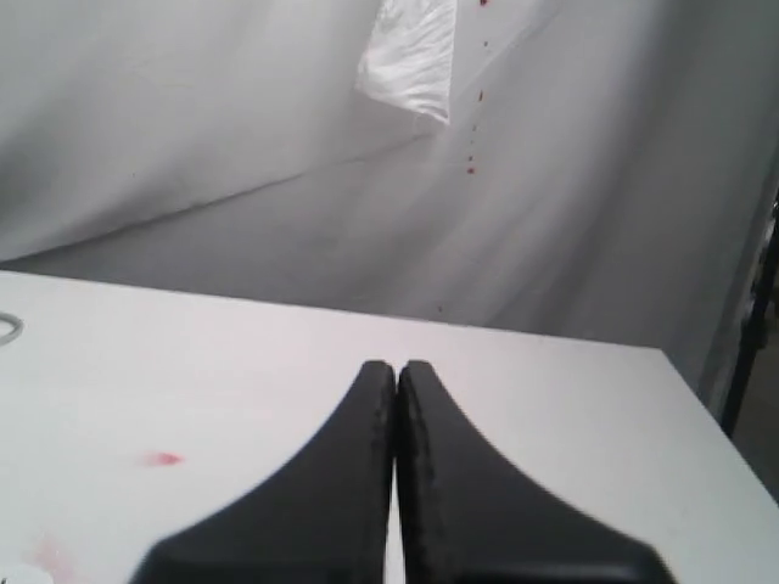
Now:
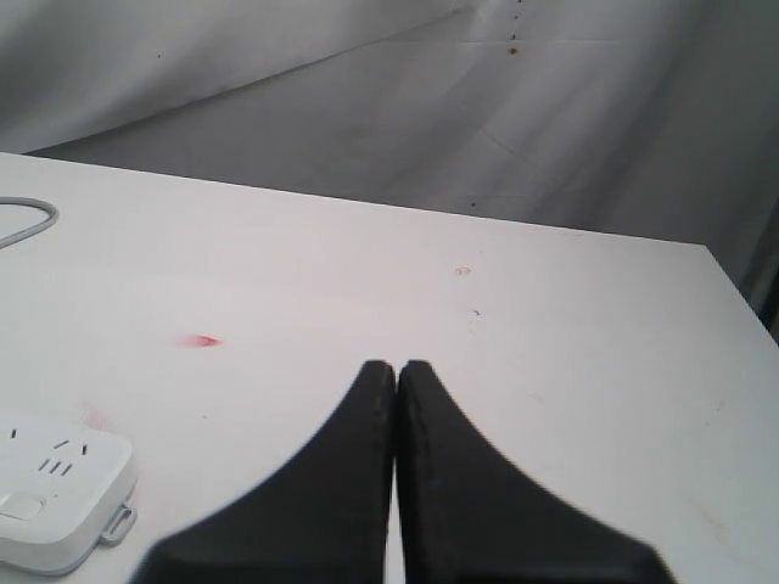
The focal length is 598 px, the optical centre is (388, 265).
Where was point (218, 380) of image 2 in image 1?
[180, 500]
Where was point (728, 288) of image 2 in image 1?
[685, 393]
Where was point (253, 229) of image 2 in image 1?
[221, 340]
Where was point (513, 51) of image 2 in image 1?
[471, 171]
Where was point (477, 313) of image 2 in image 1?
hidden
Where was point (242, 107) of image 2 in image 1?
[214, 220]
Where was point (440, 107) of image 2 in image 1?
[404, 220]
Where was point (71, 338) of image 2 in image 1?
[28, 459]
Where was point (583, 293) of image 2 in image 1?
[547, 400]
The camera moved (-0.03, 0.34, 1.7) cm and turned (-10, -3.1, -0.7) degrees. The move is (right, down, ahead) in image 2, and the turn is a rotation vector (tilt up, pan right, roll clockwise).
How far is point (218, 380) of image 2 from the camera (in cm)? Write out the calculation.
Same point in image 1: (180, 500)
Lens distortion: small
Without the rotation = (180, 500) rotated by (10, 3.1, 0.7) degrees = (223, 381)
Parallax in x = 223 - 218 = 5 px, too small to triangulate
Depth: about 41.9 cm
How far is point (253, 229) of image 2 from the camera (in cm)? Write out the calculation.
Same point in image 1: (221, 340)
Lens distortion: small
Without the rotation = (221, 340) rotated by (10, 3.1, 0.7) degrees = (256, 233)
Parallax in y = 233 - 229 = 4 px, too small to triangulate
Depth: about 60.5 cm
